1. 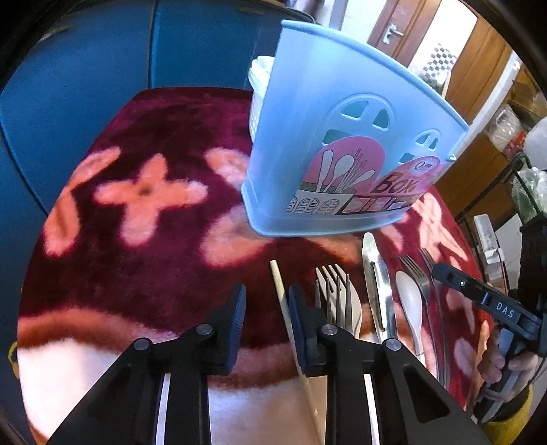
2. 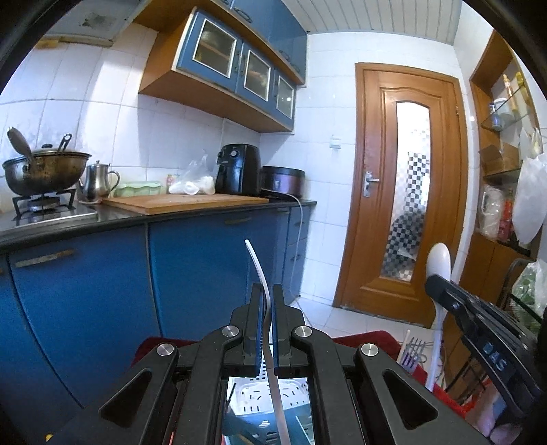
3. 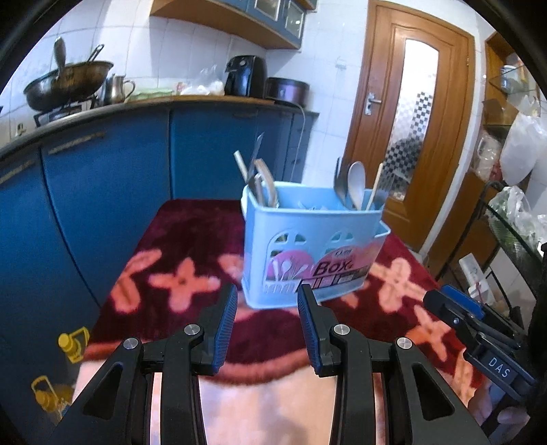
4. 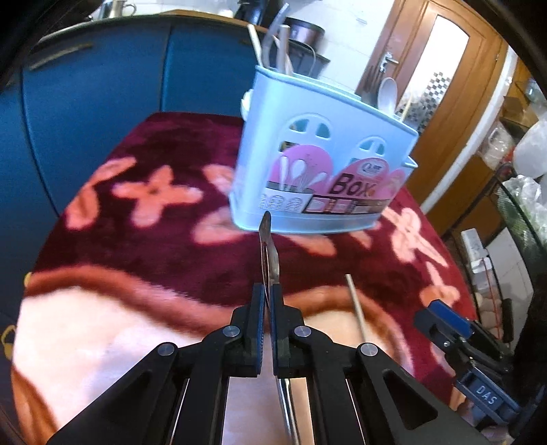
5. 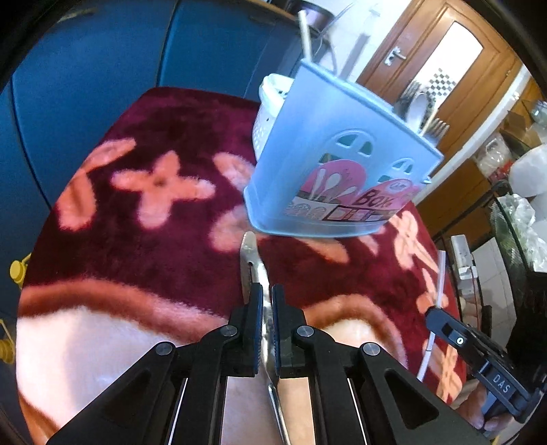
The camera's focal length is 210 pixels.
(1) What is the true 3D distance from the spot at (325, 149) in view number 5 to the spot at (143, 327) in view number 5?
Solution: 158 millimetres
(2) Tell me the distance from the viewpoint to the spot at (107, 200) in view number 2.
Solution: 570 millimetres
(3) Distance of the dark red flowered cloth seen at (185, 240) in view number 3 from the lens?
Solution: 350 millimetres
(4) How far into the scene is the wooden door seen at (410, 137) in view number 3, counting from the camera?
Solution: 1125 millimetres
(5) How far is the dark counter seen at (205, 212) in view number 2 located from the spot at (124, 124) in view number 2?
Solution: 644 millimetres
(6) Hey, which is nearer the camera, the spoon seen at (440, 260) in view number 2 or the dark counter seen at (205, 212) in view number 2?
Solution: the spoon
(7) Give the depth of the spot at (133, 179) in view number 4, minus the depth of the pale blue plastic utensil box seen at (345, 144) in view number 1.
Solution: 106 millimetres
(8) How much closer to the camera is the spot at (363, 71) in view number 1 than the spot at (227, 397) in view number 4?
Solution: 37 millimetres
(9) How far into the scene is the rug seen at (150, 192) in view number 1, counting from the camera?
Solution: 153 millimetres
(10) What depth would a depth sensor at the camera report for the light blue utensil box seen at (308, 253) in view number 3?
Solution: 217 millimetres
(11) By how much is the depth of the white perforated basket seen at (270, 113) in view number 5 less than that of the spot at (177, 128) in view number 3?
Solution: 347 millimetres
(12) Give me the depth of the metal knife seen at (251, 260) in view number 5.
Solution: 163 millimetres
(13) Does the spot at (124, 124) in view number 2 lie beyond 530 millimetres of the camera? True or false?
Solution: true
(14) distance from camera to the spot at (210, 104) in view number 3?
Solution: 584 millimetres
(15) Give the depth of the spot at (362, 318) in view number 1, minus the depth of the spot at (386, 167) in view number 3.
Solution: -1199 millimetres
